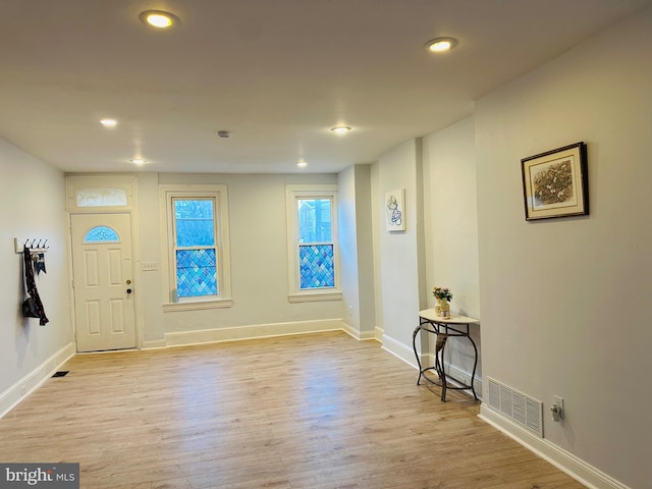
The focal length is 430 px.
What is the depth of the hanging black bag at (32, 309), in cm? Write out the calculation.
Edge pixels: (29, 296), (29, 318)
Real size ≈ 21.1 cm
Apparent size = 318 − 296 = 22 px
Distance from the camera = focal length × real size / apparent size = 430 × 21.1 / 22 = 412.4 cm
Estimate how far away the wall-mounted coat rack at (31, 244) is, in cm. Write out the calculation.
Edge pixels: (14, 245), (48, 245)
Real size ≈ 36.3 cm
Apparent size = 48 − 14 = 34 px
Distance from the camera = focal length × real size / apparent size = 430 × 36.3 / 34 = 459.1 cm
